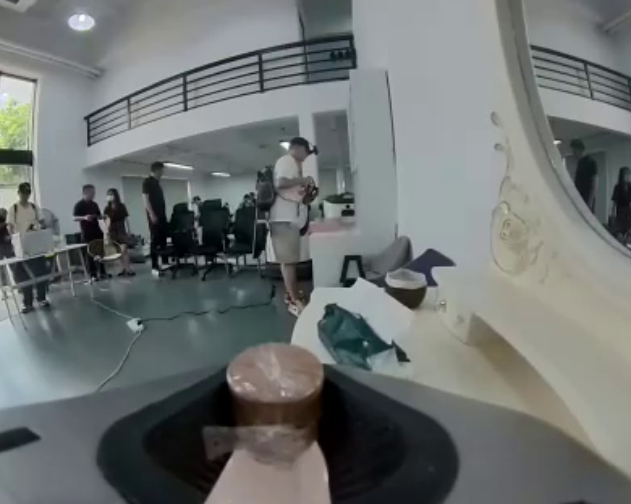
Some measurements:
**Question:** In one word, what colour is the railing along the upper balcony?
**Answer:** Black

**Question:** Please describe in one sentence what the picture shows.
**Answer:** The picture shows a bright indoor space with a balcony above, several people standing near tables and office chairs, and a pale table with assorted items beside an ornate mirror in the foreground.

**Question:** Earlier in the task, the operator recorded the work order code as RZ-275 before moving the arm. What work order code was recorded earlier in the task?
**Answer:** The recorded work order code was RZ-275.

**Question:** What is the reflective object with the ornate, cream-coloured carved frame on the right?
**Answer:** A mirror

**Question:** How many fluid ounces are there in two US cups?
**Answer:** There are 16 US fluid ounces in two US cups.

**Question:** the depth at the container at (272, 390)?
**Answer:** 8 centimeters

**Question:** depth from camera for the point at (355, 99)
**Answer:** 149 centimeters

